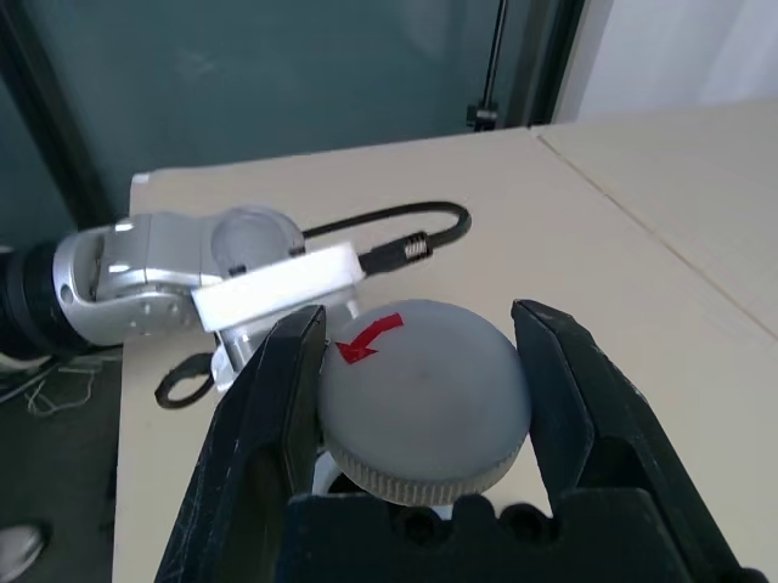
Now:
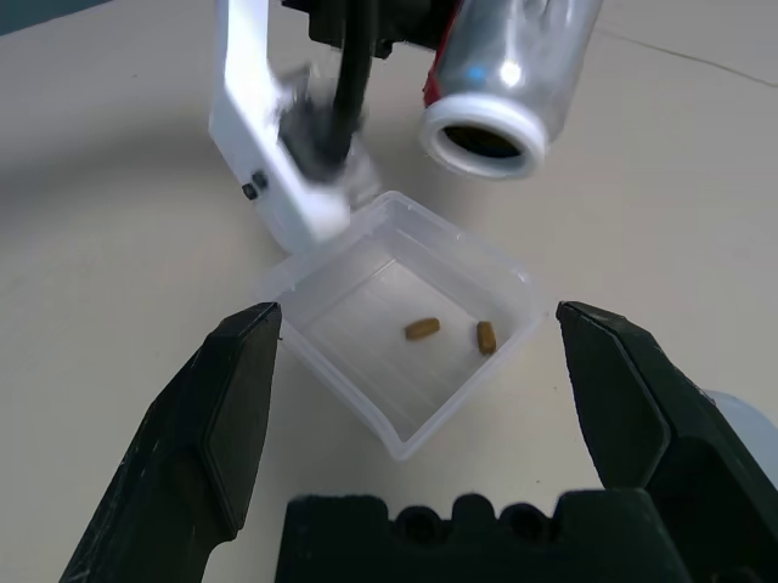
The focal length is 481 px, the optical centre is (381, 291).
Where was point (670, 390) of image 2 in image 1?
on the gripper
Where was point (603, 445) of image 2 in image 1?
on the gripper
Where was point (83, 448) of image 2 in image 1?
out of view
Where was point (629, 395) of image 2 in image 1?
on the gripper
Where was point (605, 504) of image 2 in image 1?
on the gripper
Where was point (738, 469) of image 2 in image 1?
on the gripper
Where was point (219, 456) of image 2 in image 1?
on the gripper
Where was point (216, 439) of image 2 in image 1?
on the gripper
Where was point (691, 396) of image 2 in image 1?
on the gripper
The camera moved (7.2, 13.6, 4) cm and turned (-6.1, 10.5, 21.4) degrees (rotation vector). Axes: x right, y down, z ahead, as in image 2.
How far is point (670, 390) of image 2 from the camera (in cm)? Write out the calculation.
In image 1: it moves with the camera, so can't triangulate
Depth ≈ 8.2 cm
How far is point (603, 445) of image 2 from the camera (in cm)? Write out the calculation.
In image 1: it moves with the camera, so can't triangulate
Depth ≈ 9.7 cm
